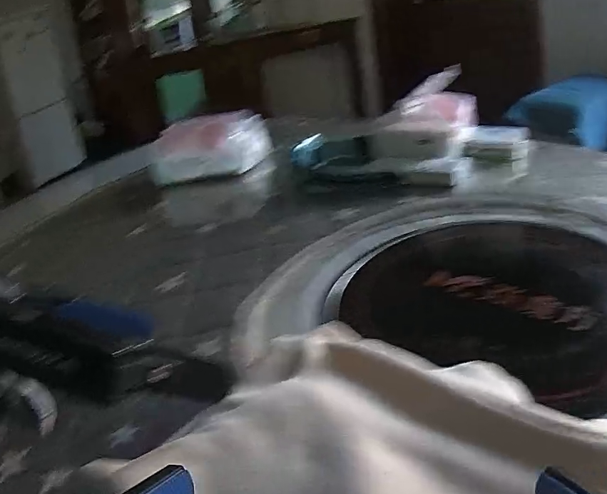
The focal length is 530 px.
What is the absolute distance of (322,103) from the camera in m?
2.773

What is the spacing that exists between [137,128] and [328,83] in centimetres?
210.8

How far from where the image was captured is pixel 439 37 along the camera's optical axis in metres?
2.450

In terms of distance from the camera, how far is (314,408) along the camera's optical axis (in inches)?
8.68

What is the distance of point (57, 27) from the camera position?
4.036 meters

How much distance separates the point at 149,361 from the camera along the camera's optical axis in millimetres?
188

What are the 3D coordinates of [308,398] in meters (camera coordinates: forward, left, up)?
(0.226, -0.002, -0.066)

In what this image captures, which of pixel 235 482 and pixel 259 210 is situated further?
pixel 259 210

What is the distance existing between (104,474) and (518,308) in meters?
0.254

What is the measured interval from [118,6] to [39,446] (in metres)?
4.471

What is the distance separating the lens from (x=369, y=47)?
8.310 ft

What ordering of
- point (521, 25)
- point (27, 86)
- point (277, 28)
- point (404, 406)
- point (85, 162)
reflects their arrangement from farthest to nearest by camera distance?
point (85, 162)
point (27, 86)
point (277, 28)
point (521, 25)
point (404, 406)

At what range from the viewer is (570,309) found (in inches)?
11.71

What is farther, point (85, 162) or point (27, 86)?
point (85, 162)

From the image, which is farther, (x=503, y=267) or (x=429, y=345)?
(x=503, y=267)

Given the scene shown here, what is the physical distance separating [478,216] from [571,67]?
186.6cm

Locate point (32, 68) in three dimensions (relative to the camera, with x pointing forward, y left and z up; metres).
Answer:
(3.613, 2.132, 1.472)

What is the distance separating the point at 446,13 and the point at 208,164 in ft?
7.214

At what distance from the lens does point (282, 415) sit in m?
0.219

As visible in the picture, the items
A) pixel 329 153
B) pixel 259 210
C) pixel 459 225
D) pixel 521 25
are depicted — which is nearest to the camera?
pixel 459 225

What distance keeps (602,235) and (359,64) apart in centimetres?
240.9

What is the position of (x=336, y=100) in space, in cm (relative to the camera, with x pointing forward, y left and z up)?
(272.5, -15.8, 77.9)

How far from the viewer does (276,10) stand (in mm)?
2769
